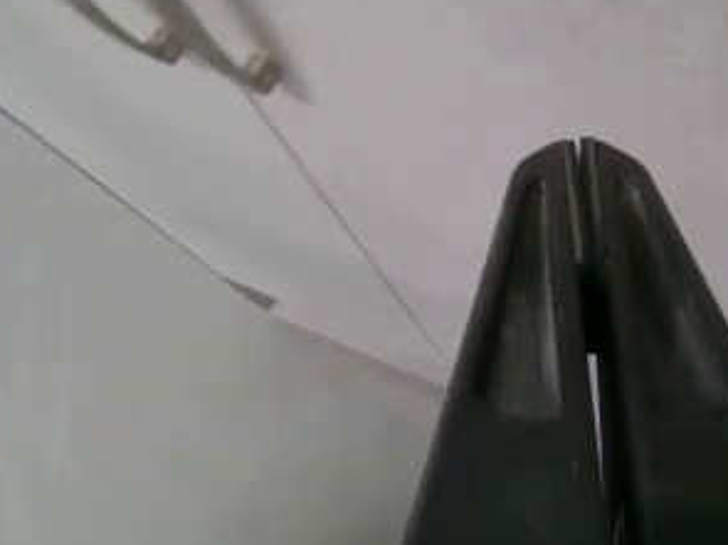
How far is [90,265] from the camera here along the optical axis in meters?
1.137

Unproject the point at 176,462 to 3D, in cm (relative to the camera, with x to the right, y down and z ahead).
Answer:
(-20.8, 21.5, 100.4)

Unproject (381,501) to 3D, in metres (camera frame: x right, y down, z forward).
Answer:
(0.022, 0.247, 0.908)

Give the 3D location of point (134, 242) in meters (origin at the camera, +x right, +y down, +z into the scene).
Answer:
(-0.290, -0.042, 1.127)

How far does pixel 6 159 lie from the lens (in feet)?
4.078

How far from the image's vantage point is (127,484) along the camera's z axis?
1.017 m

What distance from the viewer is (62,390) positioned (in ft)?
3.553

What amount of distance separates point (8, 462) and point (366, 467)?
1.465 feet

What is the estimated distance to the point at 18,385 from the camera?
43.50 inches

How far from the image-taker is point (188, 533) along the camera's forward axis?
38.35 inches

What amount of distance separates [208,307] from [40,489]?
10.98 inches

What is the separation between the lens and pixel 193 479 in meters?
0.990

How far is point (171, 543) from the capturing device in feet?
3.213

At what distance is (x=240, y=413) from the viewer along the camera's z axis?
99.2cm
